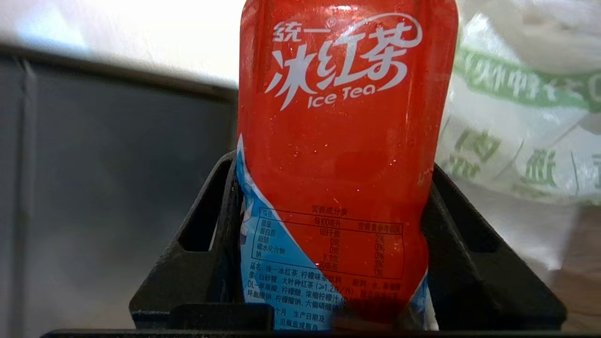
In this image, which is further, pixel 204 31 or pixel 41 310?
pixel 41 310

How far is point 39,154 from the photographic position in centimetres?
61.8

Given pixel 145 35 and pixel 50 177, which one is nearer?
pixel 145 35

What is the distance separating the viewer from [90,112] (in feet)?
2.278

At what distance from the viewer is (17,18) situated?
502mm

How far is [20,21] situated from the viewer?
50.1cm

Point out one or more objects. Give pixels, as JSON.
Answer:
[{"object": "red ice tea bottle", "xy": [342, 141]}]

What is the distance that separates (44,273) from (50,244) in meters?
0.068

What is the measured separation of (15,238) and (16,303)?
6.06 inches

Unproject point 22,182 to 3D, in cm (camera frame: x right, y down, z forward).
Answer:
(-55.2, 2.1, 60.0)

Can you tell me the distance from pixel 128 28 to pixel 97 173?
45.4 cm

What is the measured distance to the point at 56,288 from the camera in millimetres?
717

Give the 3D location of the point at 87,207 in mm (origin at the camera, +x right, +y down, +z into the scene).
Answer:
(-523, 86, 740)

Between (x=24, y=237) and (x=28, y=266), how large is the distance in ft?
0.235

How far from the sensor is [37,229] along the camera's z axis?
645 millimetres

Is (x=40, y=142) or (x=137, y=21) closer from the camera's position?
(x=137, y=21)

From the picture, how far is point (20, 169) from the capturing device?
0.593 meters

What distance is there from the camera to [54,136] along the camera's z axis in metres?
0.635
